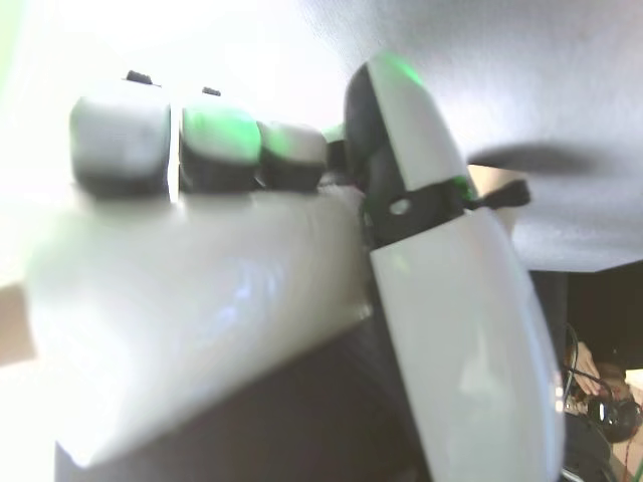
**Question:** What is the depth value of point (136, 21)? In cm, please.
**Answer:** It's roughly 9.4 centimetres from the lens.

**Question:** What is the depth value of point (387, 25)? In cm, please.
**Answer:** It's roughly 9.5 centimetres from the lens.

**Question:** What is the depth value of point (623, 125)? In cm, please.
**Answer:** It's roughly 13.4 centimetres from the lens.

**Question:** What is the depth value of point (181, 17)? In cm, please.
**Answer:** It's roughly 9.2 centimetres from the lens.

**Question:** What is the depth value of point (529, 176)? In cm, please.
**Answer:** It's roughly 19.7 centimetres from the lens.

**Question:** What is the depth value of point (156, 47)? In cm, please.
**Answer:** It's roughly 10.2 centimetres from the lens.

